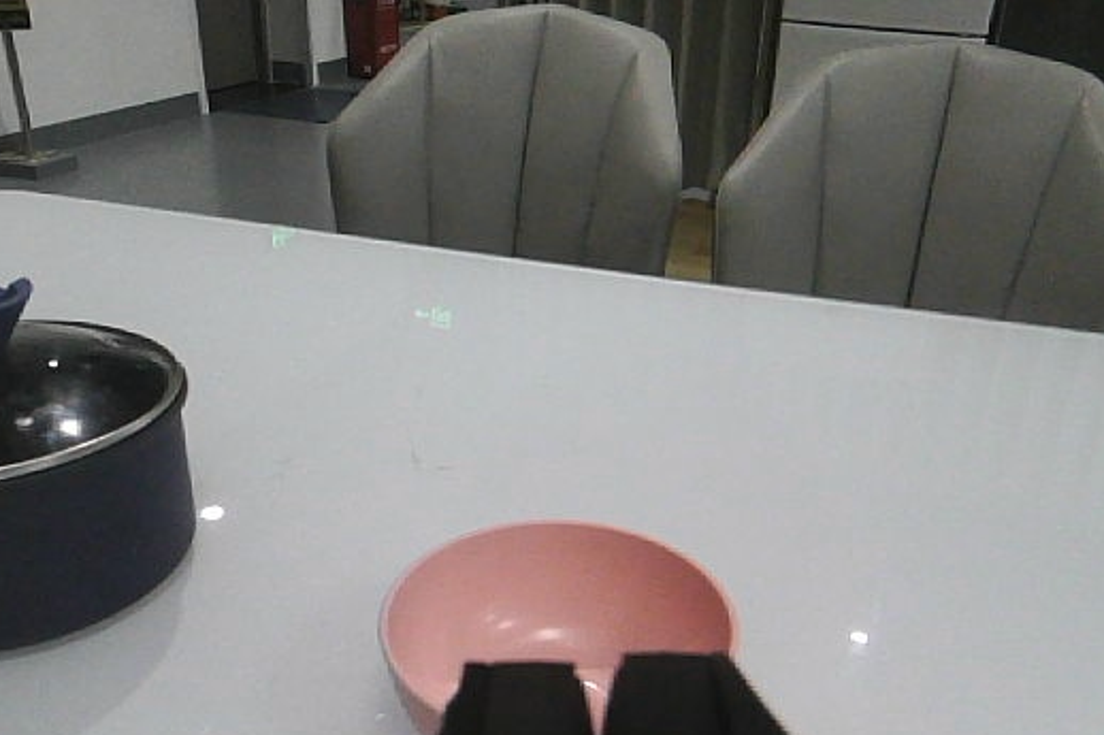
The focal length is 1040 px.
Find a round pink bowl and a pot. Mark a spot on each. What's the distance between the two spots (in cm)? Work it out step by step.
Round pink bowl: at (576, 593), depth ≈ 45.4 cm
Pot: at (47, 512), depth ≈ 43.0 cm
Difference in the image plane ≈ 21.9 cm
Depth difference = 45.4 − 43.0 = 2.4 cm
Total distance = √(difference in the image plane² + depth difference²) = √(21.9² + 2.4²) = 22.0 cm
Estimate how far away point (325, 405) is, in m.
0.685
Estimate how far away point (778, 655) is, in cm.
46.9
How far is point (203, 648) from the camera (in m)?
0.461
